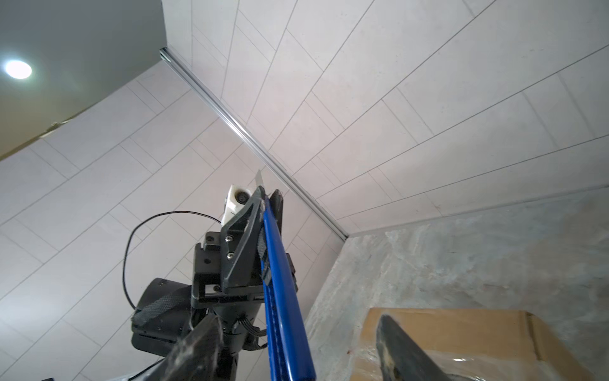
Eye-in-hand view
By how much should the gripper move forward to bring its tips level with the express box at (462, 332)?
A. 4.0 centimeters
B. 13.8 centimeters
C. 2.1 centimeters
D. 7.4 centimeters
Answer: D.
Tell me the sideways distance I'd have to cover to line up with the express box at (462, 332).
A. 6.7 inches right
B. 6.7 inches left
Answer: A.
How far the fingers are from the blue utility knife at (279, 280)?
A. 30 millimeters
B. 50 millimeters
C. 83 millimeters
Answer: A.
